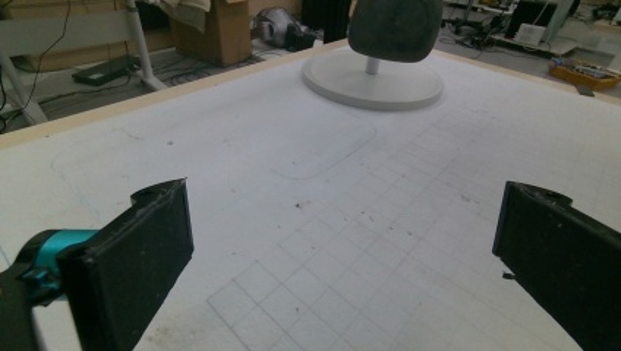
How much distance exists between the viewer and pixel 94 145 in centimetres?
30.7

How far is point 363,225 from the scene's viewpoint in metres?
0.244

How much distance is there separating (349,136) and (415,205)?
114mm

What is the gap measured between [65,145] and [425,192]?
34.2 centimetres

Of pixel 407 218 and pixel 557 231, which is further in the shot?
pixel 407 218

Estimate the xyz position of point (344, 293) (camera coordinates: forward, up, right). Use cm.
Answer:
(19.9, -7.4, 2.1)

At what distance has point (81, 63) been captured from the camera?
197.8 centimetres

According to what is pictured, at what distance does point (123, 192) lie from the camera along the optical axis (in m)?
0.258

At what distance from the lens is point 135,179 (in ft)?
0.890

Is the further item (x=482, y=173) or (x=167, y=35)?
(x=167, y=35)

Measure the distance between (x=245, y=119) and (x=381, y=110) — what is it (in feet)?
0.555

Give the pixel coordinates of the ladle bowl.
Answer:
[396,28]

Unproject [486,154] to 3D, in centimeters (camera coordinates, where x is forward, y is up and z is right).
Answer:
(33.7, 2.3, 18.7)

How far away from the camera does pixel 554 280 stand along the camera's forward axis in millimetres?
63

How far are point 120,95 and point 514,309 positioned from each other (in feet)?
6.625

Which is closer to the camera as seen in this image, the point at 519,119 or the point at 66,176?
the point at 66,176

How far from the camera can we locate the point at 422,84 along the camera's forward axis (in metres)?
0.450

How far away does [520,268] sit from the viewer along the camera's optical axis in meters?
0.071
